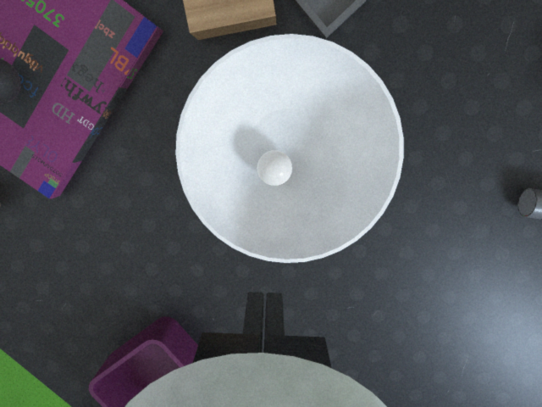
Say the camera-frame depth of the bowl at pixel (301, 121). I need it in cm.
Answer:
35.6 centimetres.
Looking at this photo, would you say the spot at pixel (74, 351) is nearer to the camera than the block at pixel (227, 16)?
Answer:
No.
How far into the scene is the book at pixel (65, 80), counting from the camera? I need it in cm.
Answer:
34.2 centimetres.
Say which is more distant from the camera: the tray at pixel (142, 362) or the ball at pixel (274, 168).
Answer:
The tray.
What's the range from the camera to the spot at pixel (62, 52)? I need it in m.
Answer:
0.337 metres.
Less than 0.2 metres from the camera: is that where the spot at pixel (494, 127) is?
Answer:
No.
